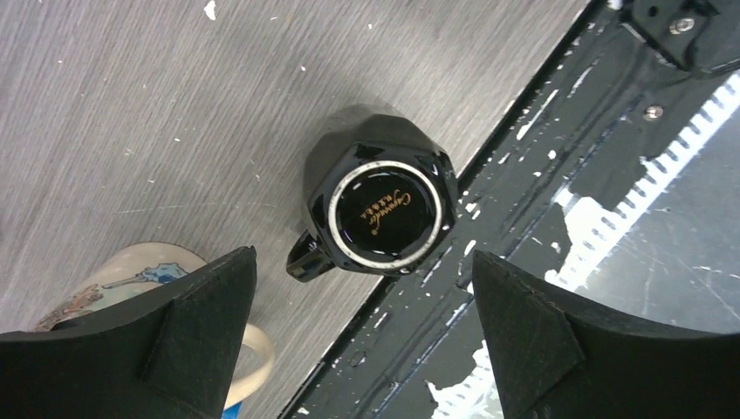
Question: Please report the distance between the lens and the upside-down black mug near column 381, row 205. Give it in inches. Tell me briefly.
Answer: Close to 6.1 inches.

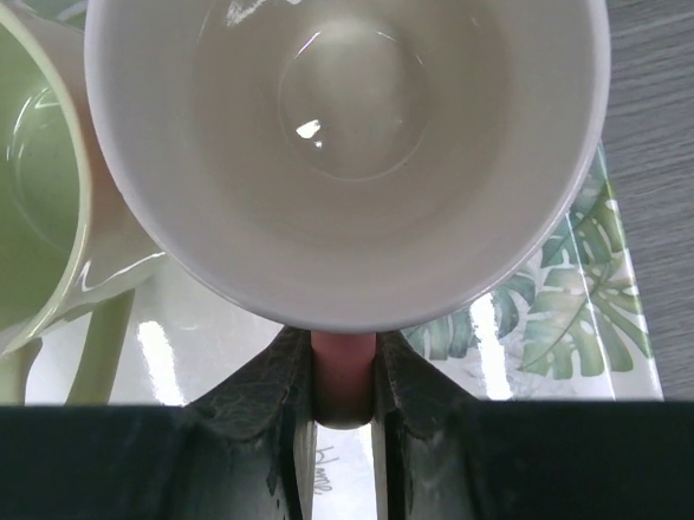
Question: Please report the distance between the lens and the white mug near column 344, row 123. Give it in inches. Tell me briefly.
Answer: Close to 5.1 inches.

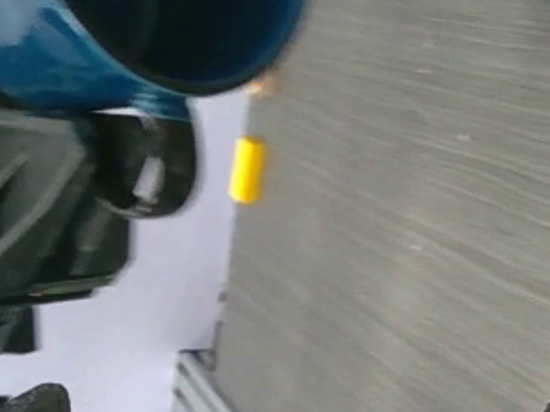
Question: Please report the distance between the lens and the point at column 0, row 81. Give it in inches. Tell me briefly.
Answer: Close to 9.7 inches.

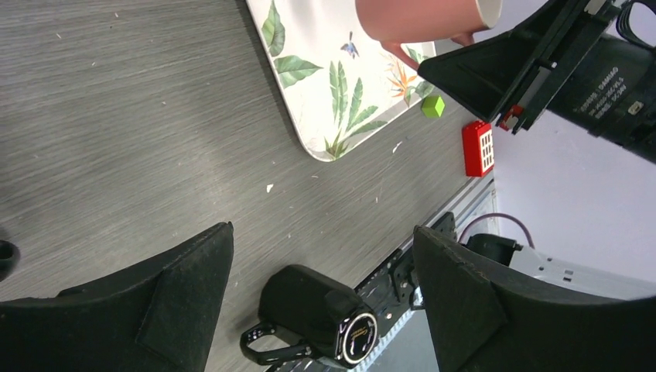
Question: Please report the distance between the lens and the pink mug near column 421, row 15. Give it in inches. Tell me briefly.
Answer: Close to 10.2 inches.

